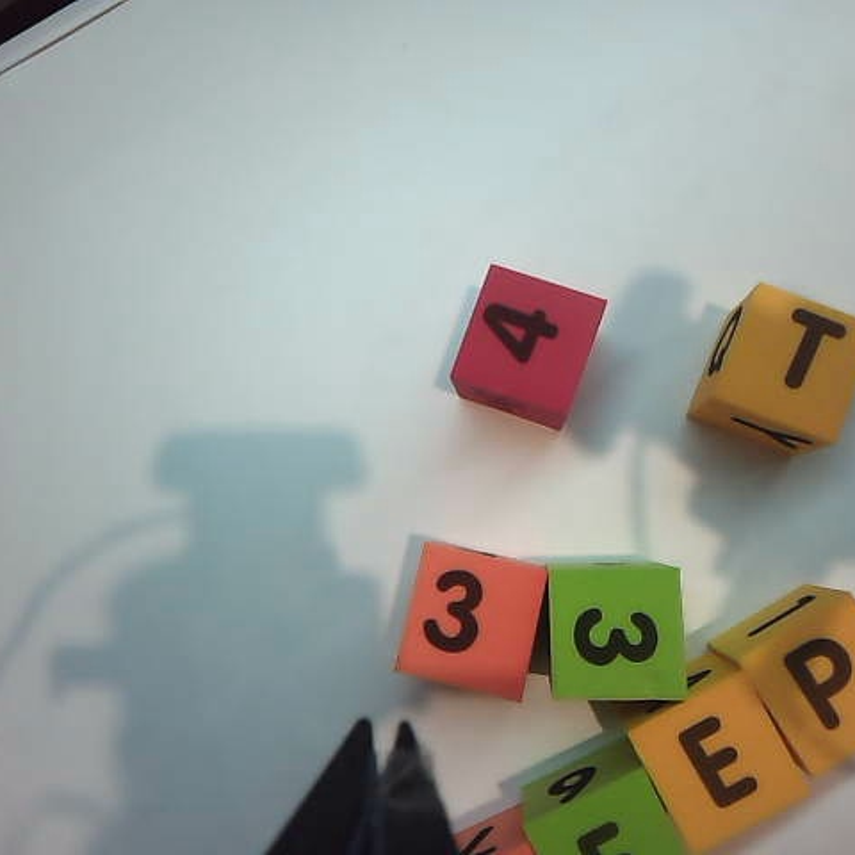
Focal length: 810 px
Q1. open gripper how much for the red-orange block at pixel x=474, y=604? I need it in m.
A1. about 0.050 meters

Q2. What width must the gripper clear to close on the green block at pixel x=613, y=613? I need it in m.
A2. about 0.050 meters

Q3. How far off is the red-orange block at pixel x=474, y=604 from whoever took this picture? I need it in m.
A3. about 0.316 meters

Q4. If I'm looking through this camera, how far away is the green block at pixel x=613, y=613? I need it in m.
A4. about 0.312 meters

